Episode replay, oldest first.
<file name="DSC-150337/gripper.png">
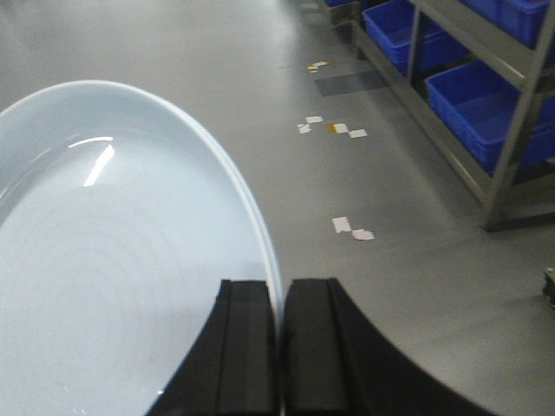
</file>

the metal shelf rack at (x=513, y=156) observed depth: 1.31 m
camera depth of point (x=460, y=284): 1.32 m
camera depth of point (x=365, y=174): 1.55 m
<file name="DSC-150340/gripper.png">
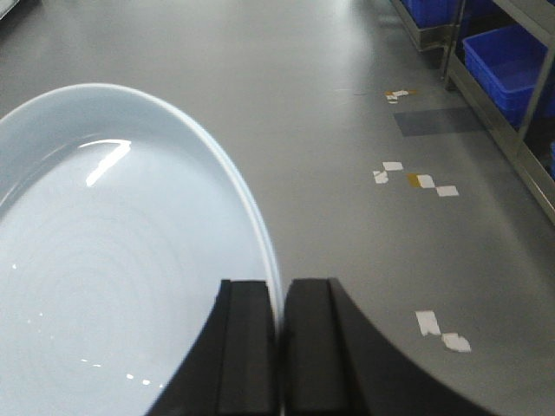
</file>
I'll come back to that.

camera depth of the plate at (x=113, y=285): 0.17 m
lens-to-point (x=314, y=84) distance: 2.16 m
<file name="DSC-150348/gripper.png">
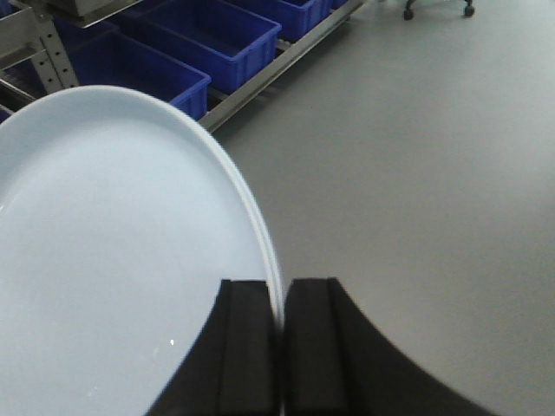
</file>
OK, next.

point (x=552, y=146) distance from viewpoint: 1.62 m
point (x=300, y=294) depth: 0.10 m
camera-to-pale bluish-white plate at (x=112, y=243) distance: 0.19 m
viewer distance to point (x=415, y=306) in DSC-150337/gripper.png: 1.28 m
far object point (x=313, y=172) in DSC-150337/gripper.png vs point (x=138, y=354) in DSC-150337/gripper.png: point (x=313, y=172) in DSC-150337/gripper.png
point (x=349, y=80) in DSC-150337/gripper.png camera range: 2.10 m
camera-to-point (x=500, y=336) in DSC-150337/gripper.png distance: 1.20 m
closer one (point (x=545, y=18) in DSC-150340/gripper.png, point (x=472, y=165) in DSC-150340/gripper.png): point (x=545, y=18) in DSC-150340/gripper.png
